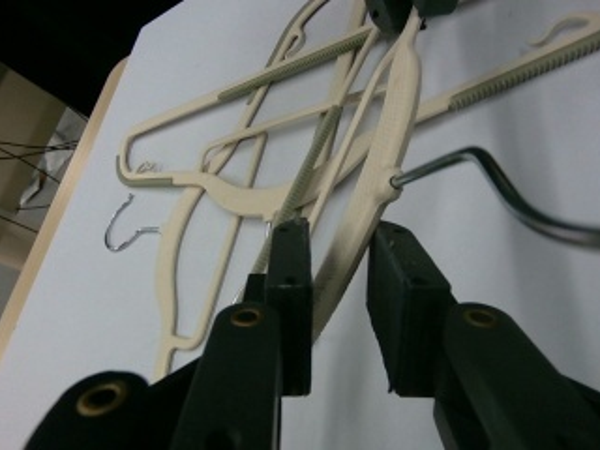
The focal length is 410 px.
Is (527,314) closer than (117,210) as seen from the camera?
Yes

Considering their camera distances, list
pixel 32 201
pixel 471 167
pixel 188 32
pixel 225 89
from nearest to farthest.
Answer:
1. pixel 471 167
2. pixel 225 89
3. pixel 188 32
4. pixel 32 201

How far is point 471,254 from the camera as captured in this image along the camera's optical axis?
0.170 meters

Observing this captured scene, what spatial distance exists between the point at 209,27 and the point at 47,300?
0.993ft

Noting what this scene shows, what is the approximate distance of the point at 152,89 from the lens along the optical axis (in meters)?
0.425

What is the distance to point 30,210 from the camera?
1448 millimetres

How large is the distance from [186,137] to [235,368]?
309mm

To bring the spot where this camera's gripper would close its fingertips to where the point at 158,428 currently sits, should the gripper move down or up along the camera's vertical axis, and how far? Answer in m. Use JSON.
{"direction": "down", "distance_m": 0.024}

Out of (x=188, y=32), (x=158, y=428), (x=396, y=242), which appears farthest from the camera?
(x=188, y=32)

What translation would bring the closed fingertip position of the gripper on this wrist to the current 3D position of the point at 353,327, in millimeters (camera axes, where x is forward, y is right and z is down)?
(72, 13, 39)

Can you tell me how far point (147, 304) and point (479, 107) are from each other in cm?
23.5

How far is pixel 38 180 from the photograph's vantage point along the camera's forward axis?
147.4 centimetres

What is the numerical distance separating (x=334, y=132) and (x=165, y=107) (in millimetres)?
214

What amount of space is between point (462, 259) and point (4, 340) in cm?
44.5

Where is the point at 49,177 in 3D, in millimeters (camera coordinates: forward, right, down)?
(1532, -939, -179)

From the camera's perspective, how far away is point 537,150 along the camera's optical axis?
0.568 feet

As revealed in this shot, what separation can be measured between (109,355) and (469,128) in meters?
0.263

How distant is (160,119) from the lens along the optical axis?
37.4 centimetres

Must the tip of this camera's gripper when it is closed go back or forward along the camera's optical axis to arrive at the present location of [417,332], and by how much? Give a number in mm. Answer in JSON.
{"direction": "back", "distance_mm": 34}

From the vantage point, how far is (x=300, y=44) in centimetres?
30.6

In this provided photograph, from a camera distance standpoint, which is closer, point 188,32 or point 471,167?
point 471,167

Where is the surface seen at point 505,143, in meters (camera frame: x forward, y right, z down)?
(0.183, 0.093, -0.037)

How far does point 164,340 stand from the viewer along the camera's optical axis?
0.248 metres

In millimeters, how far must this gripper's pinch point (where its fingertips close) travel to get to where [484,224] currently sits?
90

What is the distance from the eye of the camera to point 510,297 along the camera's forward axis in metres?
0.155

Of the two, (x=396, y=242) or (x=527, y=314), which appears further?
(x=527, y=314)

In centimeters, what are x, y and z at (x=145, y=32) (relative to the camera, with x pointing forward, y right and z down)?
(51.8, -19.7, -24.5)
